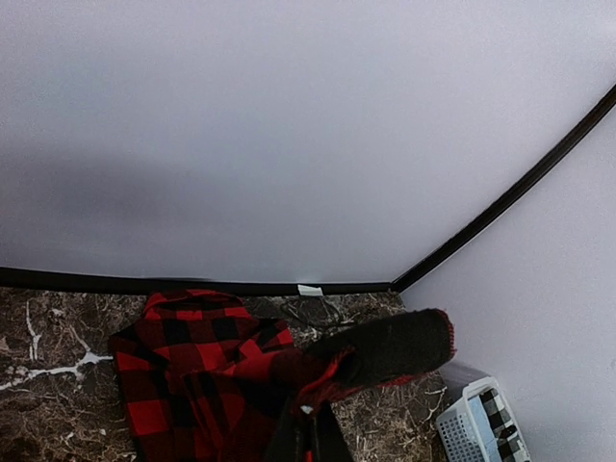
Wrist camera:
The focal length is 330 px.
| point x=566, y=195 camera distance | 63 centimetres |
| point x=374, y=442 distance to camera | 47 centimetres |
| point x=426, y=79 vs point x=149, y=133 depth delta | 7 centimetres |
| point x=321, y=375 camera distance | 9 centimetres |
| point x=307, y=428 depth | 7 centimetres |
